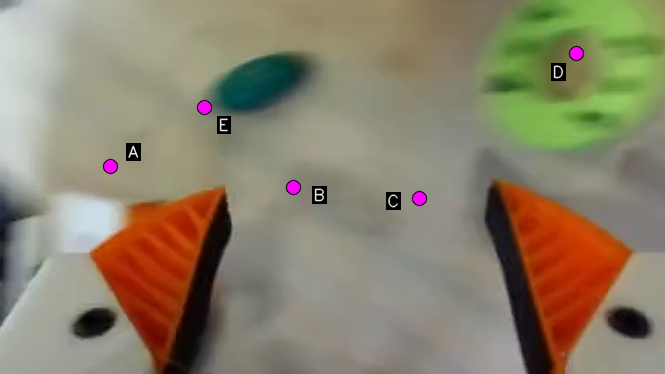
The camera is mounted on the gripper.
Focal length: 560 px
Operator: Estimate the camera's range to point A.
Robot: That's 23 inches.
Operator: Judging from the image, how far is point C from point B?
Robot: It comes to 4 inches.
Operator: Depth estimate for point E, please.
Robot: 20 inches, roughly.
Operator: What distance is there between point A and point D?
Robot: It's about 18 inches.
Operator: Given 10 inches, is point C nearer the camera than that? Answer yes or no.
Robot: No
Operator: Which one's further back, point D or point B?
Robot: Point B.
